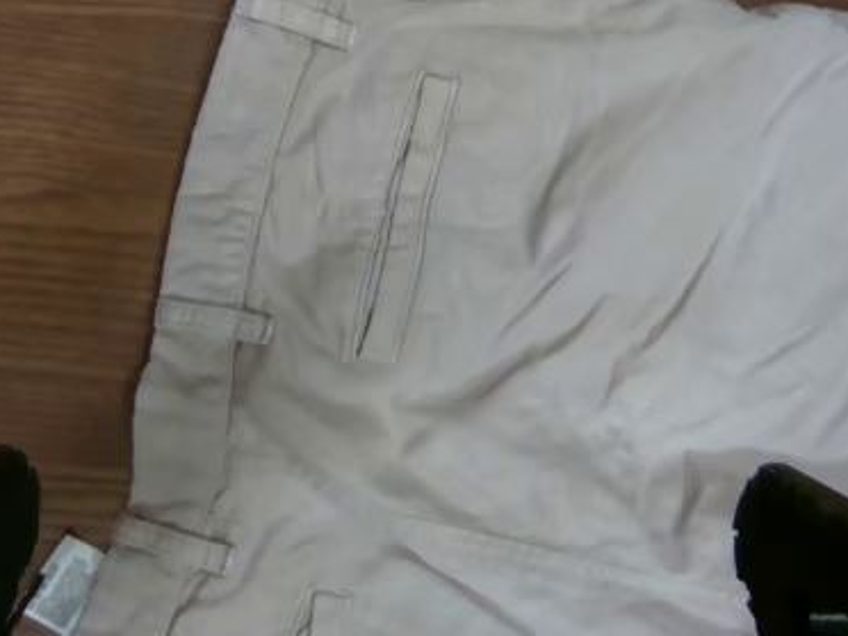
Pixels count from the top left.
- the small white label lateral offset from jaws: 6 in to the left
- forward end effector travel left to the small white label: 6 in
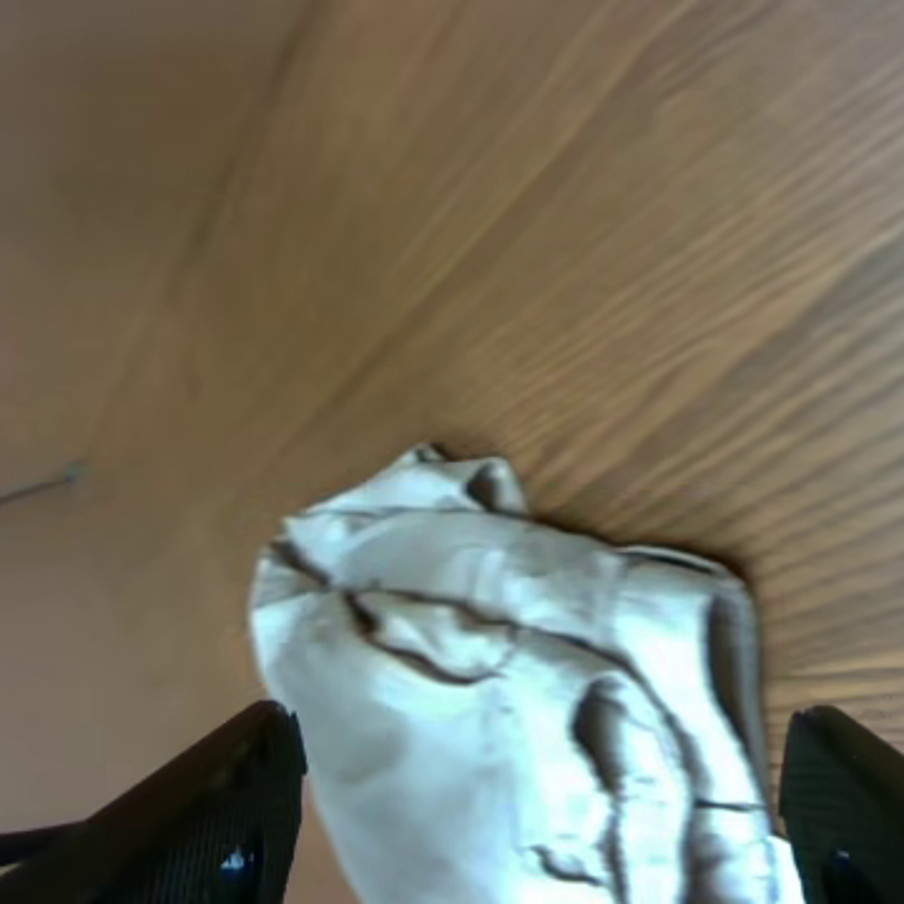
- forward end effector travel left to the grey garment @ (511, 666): 7 in
